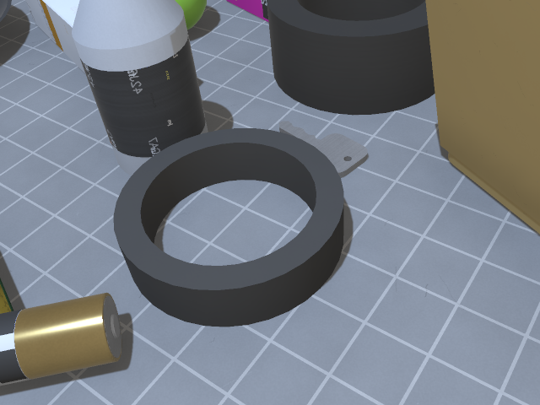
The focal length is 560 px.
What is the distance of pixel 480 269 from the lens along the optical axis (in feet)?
0.76

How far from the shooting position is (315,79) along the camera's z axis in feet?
1.02

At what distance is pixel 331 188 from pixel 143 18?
0.11 m

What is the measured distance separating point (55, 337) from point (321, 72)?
0.625 feet

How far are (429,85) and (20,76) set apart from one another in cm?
26.9

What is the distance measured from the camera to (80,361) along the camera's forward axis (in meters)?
0.20

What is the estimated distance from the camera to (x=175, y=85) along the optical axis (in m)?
0.26

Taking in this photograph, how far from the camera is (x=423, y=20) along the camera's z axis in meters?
0.29

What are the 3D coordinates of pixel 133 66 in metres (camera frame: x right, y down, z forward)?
(-0.060, -0.060, 0.245)

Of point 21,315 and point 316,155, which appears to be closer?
point 21,315

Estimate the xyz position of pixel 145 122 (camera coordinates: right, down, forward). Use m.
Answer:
(-0.059, -0.038, 0.266)

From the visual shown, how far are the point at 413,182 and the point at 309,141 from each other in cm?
5.9

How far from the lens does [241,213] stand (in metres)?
0.27

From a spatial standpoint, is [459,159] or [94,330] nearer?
[94,330]

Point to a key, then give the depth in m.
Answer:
(332, 147), 0.291 m

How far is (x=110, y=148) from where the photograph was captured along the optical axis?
31.4 centimetres

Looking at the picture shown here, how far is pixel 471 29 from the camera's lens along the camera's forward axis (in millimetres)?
202
